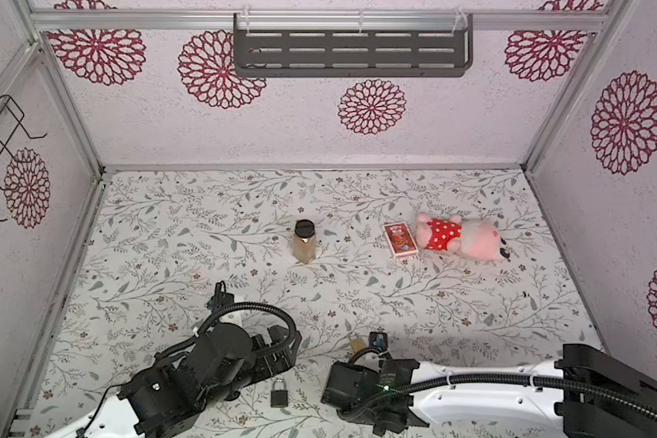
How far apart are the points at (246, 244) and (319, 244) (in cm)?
17.2
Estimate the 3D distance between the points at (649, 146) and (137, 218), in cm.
110.3
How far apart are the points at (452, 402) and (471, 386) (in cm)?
3.1
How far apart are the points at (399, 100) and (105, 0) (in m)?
0.691
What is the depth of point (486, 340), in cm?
92.5
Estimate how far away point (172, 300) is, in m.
0.982
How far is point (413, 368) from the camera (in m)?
0.591
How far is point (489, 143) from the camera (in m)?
1.240
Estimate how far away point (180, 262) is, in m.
1.049
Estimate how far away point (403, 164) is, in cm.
127.5
